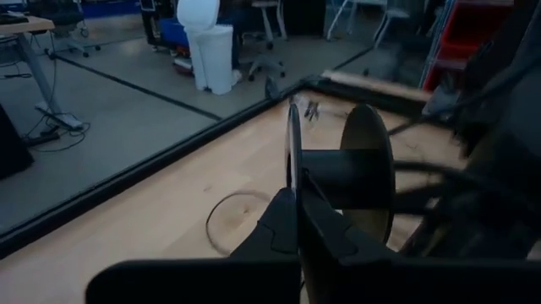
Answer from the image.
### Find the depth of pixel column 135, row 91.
Around 2.695 metres.

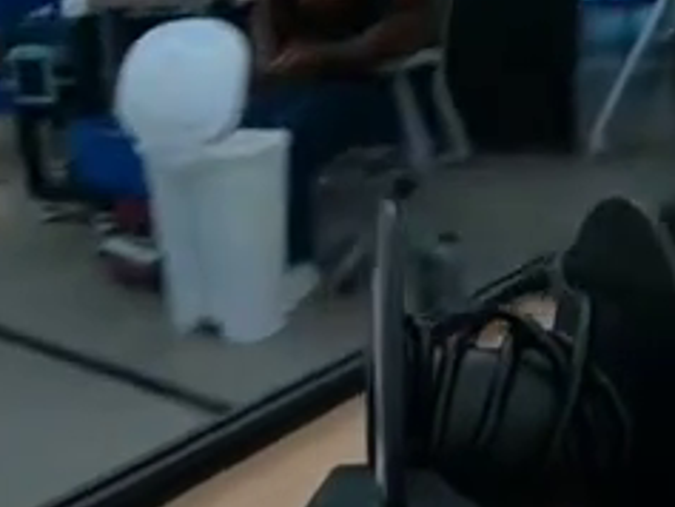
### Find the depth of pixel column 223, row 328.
Around 2.864 metres.

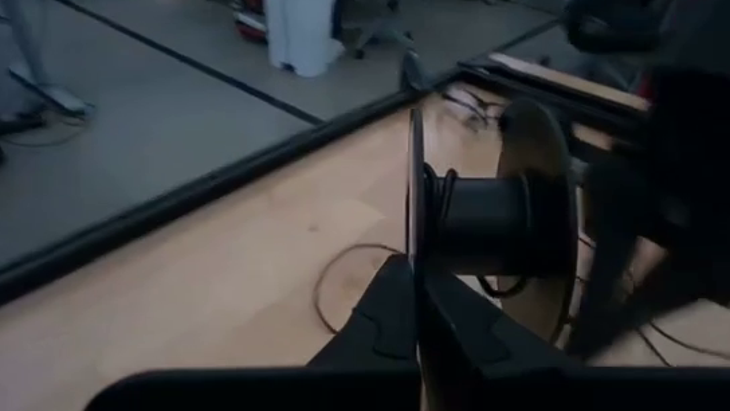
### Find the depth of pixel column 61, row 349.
Around 0.274 metres.

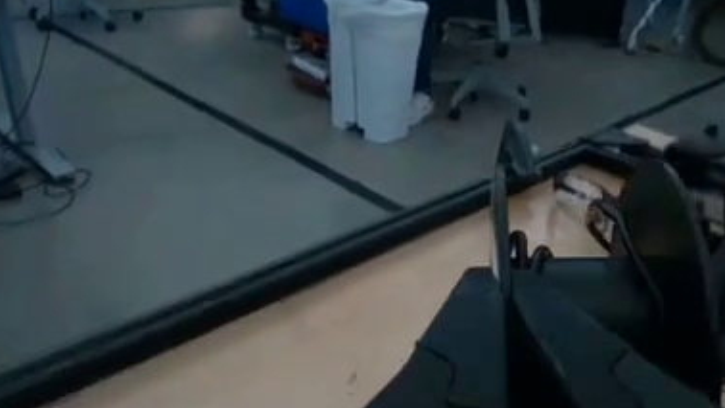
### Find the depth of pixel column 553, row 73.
Around 3.639 metres.

